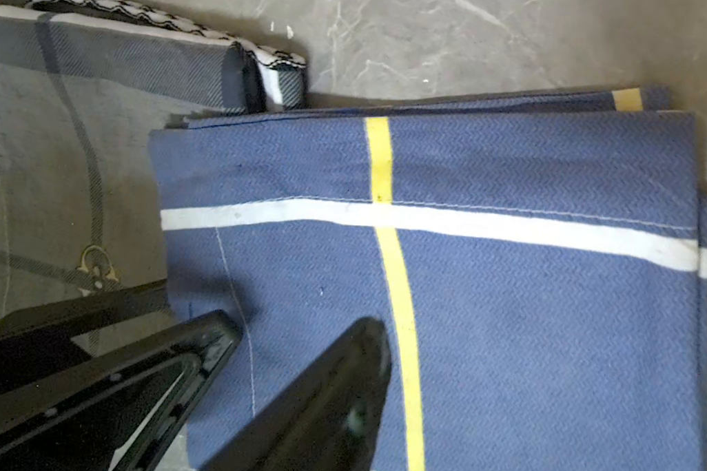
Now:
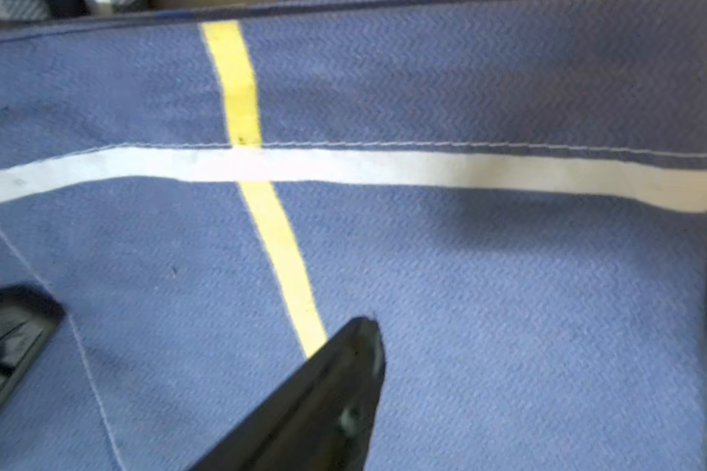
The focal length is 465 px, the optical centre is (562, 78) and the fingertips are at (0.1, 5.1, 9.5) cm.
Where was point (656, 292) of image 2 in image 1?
[660, 334]
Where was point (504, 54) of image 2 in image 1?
[557, 148]
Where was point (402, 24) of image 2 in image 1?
[491, 125]
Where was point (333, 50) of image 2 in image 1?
[445, 140]
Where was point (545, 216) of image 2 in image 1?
[581, 268]
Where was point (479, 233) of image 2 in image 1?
[534, 279]
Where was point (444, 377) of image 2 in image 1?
[501, 398]
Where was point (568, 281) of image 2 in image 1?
[597, 322]
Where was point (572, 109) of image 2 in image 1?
[601, 190]
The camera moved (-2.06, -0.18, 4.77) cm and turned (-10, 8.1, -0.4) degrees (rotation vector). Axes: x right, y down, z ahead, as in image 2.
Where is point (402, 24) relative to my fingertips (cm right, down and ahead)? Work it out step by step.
Match in image 1: (491, 125)
Lens distortion: small, but non-square pixels can throw off triangulation
Depth by eye ≈ 10.3 cm
Right of the camera = (x − centre x) × depth / focal length = (402 − 562) × 10.3 / 465 = -3.5 cm
Down from the camera = (y − centre y) × depth / focal length = (24 − 78) × 10.3 / 465 = -1.2 cm
Offset = (right, down, depth) − fingertips = (-3.5, -1.2, 10.3) − (0.1, 5.1, 9.5) = (-3.6, -6.3, 0.8) cm
Between the fingers? no
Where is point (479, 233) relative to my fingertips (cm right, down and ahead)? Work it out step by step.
Match in image 1: (534, 279)
Lens distortion: small, but non-square pixels can throw off triangulation
Depth by eye ≈ 11.2 cm
Right of the camera ≈ -2.0 cm
Down from the camera ≈ 3.5 cm
Offset = (right, down, depth) − fingertips = (-2.0, 3.5, 11.2) − (0.1, 5.1, 9.5) = (-2.1, -1.6, 1.7) cm
Between the fingers? no
